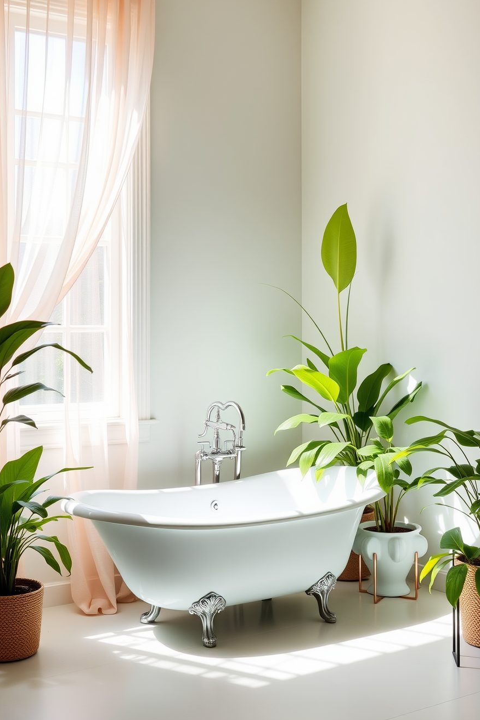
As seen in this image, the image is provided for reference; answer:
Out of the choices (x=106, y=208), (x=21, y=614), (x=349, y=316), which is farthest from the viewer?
(x=349, y=316)

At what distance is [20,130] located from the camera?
10.6 ft

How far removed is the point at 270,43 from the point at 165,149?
0.89 m

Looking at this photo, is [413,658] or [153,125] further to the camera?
[153,125]

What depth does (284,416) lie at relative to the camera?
13.7 ft

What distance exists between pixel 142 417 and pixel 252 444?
66 centimetres

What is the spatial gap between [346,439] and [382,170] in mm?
1300

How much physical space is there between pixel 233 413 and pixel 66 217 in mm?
1277

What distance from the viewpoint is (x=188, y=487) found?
3507 mm

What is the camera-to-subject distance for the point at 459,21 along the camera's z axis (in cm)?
333

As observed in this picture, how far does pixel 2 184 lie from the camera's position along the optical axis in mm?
3122

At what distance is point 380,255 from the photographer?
12.5 feet

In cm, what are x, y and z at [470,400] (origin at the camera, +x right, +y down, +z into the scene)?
(98, 17, 335)

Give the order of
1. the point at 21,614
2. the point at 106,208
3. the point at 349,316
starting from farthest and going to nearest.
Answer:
the point at 349,316 > the point at 106,208 > the point at 21,614

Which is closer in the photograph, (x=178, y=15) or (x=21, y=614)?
(x=21, y=614)

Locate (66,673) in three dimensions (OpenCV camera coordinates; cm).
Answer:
(-60, 109, 271)

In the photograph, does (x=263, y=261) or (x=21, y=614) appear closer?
(x=21, y=614)

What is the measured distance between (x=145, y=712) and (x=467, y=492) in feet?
4.80

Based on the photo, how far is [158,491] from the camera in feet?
11.1

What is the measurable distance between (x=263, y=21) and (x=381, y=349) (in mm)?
1795

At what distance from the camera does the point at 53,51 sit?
10.9 feet

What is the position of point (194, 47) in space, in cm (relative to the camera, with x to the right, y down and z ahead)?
(-22, -151, 382)

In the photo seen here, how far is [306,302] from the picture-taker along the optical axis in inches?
168
